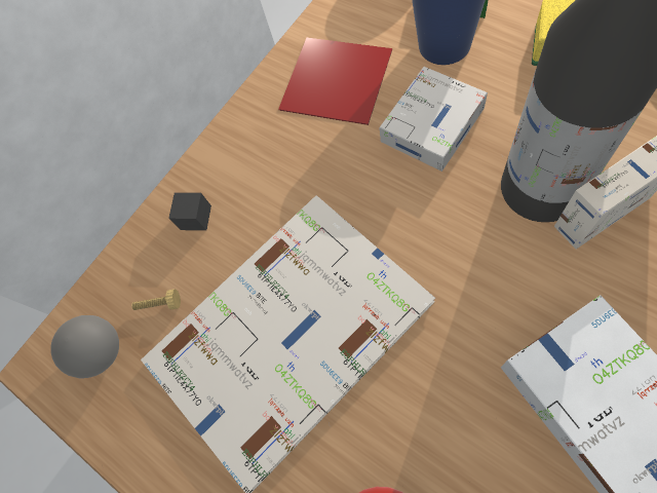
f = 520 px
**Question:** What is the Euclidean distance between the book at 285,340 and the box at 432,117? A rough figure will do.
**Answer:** 260 mm

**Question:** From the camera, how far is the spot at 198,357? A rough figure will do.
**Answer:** 470 mm

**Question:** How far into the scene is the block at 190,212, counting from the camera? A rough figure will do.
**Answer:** 510 mm

